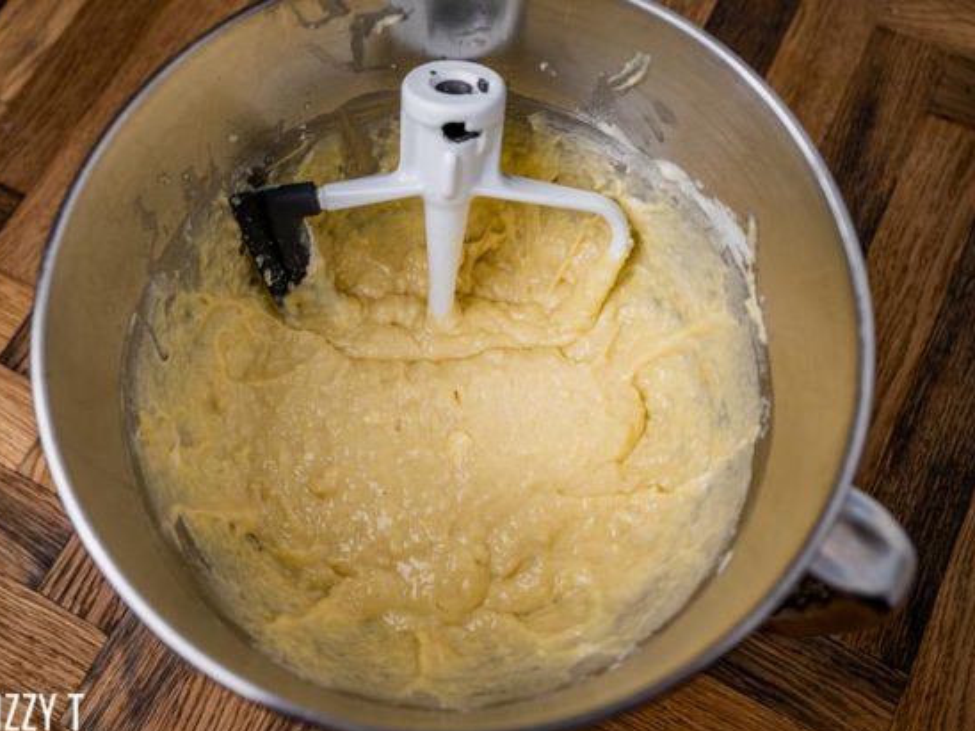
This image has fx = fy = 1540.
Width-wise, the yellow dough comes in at 20 centimeters.
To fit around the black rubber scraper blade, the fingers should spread 2 centimeters.
